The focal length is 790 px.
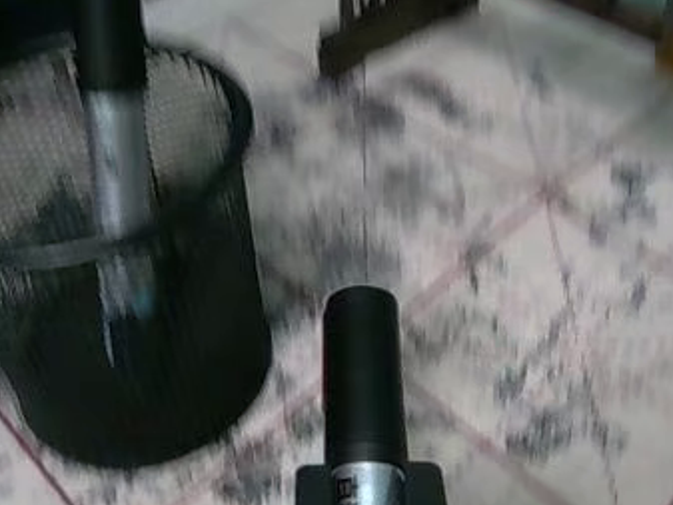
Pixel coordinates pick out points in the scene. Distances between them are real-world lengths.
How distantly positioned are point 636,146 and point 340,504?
18.8 cm

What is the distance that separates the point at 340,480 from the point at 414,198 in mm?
134

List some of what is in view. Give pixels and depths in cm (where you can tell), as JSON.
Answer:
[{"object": "black mesh pen holder", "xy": [126, 350]}, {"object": "marker", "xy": [364, 428], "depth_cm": 15.5}]

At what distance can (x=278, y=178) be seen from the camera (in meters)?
0.275

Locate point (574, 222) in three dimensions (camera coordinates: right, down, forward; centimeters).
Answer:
(7.8, -1.0, 25.9)

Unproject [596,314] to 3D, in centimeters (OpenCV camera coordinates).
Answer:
(7.8, 1.9, 23.6)

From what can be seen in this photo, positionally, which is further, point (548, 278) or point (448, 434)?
point (548, 278)

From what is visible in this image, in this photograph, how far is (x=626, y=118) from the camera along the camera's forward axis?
28.9cm

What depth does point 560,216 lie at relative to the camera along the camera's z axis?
0.261 meters

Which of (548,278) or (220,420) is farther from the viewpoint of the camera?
(548,278)

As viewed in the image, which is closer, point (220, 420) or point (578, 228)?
point (220, 420)

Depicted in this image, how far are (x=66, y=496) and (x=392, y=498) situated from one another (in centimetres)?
10.0

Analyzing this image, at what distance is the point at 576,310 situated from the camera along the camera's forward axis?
0.778ft

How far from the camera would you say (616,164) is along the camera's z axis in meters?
0.274

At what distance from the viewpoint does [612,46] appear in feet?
1.037

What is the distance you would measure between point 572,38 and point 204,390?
0.213m

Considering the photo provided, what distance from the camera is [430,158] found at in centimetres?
27.9

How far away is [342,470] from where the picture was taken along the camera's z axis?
0.152m
